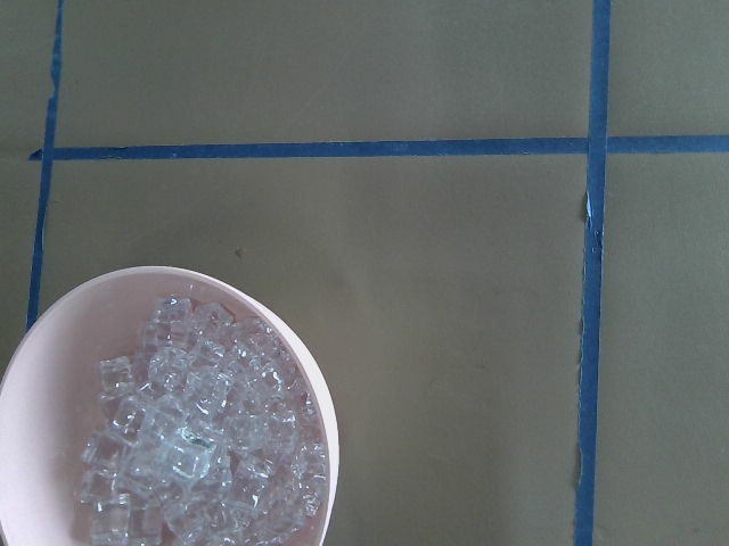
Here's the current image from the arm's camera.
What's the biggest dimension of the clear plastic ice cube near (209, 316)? 2.5cm
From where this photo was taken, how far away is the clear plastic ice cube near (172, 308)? 32.9cm
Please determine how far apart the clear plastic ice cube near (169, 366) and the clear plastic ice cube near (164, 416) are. 3.0cm
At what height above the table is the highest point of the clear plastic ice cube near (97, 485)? 5.1cm
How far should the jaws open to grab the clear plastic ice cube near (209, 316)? 1.8cm
